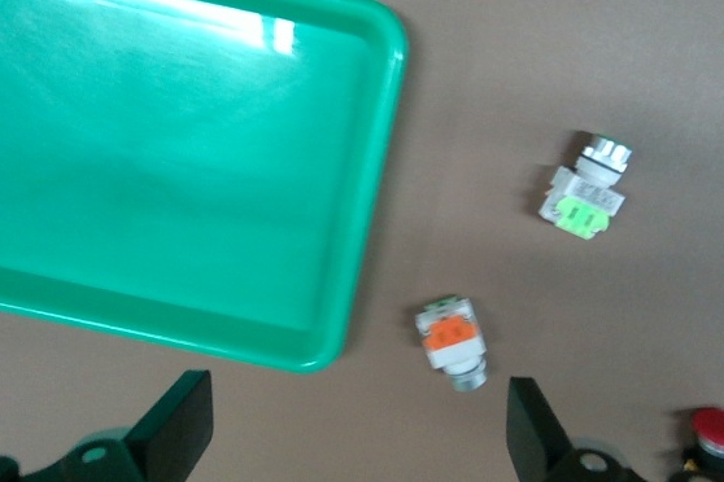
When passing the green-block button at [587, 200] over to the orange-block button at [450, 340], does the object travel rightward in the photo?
no

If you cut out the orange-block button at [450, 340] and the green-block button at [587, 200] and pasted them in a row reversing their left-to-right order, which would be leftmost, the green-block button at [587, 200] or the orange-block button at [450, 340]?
the green-block button

